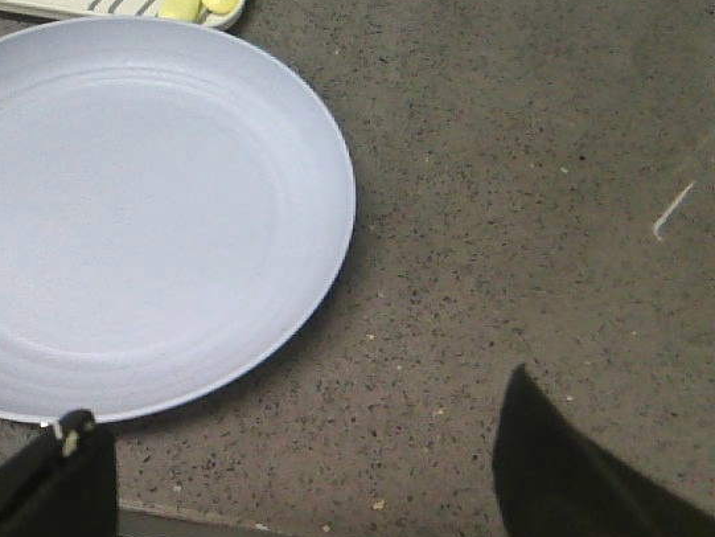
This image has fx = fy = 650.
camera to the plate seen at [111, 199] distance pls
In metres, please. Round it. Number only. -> 0.32
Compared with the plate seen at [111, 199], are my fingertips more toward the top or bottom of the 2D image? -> bottom
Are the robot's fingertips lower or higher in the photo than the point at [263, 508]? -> higher
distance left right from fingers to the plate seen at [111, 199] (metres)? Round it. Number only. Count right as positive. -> -0.09
